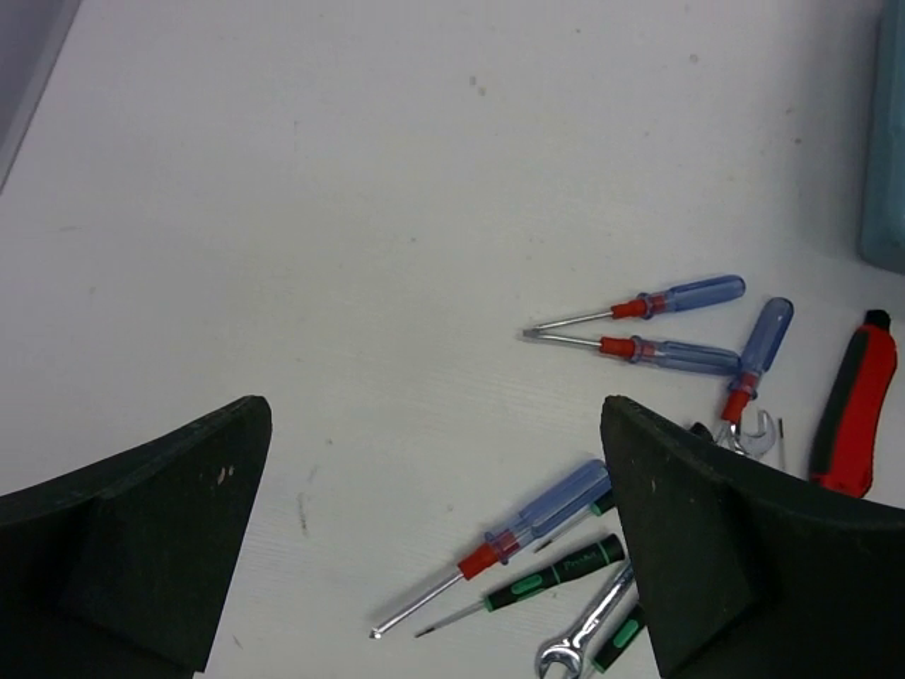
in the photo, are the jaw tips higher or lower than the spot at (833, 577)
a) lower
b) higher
b) higher

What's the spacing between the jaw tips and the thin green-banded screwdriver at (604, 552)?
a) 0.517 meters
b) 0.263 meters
b) 0.263 meters

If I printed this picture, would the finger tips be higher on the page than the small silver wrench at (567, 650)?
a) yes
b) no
a) yes

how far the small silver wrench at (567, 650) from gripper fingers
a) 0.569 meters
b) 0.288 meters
b) 0.288 meters

